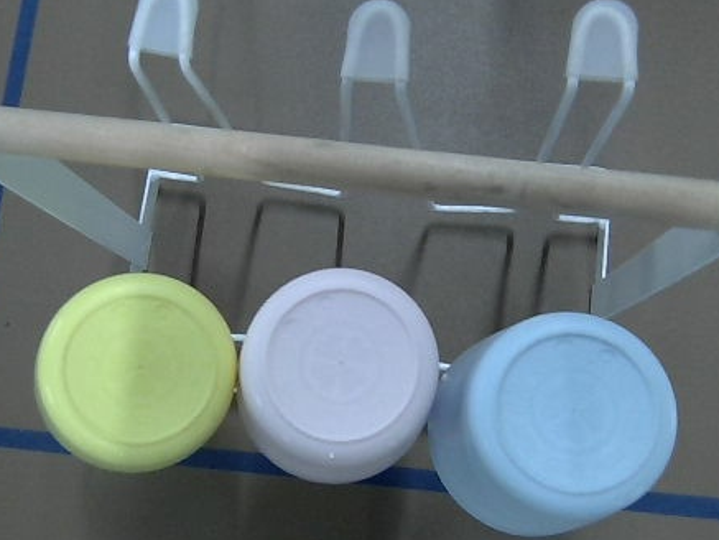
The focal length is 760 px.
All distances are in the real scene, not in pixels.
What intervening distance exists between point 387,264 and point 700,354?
0.16m

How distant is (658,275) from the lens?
271 mm

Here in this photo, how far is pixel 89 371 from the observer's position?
218 millimetres

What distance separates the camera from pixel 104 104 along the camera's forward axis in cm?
40.9

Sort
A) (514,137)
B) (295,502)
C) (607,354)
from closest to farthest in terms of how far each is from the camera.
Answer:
(607,354) < (295,502) < (514,137)

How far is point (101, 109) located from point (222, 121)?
2.63 inches

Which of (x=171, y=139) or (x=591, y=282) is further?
(x=591, y=282)

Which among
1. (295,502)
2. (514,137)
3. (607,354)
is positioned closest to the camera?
(607,354)

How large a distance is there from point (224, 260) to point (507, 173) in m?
0.21

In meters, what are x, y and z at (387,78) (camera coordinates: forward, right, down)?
(0.235, 0.008, -0.058)

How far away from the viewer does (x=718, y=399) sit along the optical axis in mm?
360

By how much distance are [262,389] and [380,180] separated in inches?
2.65

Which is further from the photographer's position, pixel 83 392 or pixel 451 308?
pixel 451 308

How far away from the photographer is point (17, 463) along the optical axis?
37.2 cm

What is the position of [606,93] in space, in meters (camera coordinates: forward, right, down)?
(0.394, 0.126, -0.090)

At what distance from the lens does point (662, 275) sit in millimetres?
267

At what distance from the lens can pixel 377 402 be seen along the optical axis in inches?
8.34

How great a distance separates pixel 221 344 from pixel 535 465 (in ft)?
0.32

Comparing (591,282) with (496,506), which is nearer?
(496,506)

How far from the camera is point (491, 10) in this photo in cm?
40.6

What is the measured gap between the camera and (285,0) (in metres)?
0.41

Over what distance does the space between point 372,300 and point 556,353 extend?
2.11 inches

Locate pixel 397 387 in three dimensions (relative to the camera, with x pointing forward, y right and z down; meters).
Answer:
(0.213, 0.011, 0.033)
